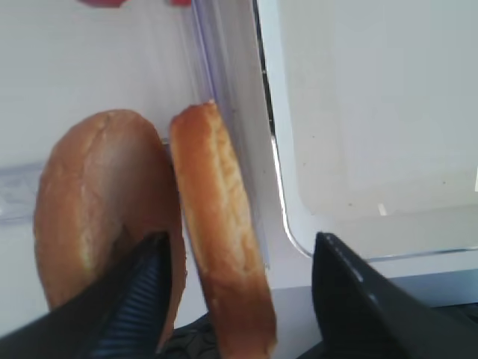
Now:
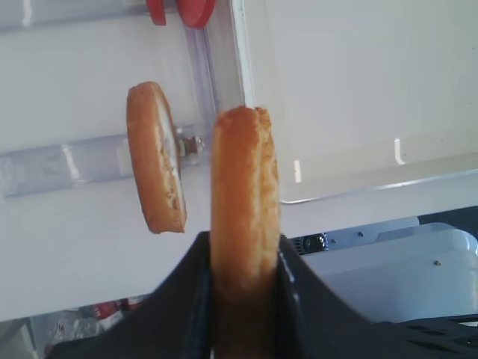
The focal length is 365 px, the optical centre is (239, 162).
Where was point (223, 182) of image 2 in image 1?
moved
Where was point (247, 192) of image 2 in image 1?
moved
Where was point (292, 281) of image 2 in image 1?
on the gripper
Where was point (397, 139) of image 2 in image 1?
out of view
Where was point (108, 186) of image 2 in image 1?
hidden
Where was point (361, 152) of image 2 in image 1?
[466, 179]
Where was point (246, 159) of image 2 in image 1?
moved
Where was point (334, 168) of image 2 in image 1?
[417, 201]
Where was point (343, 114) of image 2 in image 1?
[443, 122]
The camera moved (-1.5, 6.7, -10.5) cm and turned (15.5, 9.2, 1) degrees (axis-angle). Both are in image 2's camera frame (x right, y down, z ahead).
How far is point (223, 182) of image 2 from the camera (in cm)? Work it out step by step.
In image 1: it moved, so can't triangulate
Estimated depth ≈ 9.1 cm
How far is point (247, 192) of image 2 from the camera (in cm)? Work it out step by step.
In image 1: it moved, so can't triangulate
Estimated depth ≈ 8.8 cm
